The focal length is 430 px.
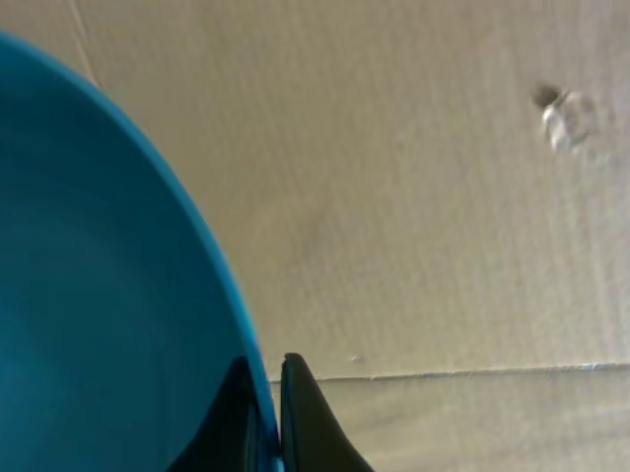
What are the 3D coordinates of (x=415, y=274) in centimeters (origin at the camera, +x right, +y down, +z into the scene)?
(4.4, 1.7, 19.5)

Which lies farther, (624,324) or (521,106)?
(624,324)

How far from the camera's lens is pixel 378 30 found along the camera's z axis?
0.16 metres

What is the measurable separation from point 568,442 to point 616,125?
145 millimetres

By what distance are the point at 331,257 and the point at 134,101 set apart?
123 millimetres

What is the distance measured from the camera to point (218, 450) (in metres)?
0.06

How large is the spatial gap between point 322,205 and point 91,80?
13.3cm

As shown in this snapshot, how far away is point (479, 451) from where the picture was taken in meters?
0.22

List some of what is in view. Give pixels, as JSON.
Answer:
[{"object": "large blue bowl", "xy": [19, 264]}]

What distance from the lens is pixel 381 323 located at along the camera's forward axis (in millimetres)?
209

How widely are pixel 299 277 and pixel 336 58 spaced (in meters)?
0.10

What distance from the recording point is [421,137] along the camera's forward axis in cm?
17.3

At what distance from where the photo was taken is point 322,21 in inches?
6.54

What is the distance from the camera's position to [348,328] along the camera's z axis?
216 mm

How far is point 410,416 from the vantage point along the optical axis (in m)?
0.22

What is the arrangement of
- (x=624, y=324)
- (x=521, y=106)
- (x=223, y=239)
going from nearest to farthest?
(x=521, y=106), (x=624, y=324), (x=223, y=239)

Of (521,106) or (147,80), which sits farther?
(147,80)

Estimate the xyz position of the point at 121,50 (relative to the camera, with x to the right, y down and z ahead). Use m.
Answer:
(-0.092, -0.089, 0.194)
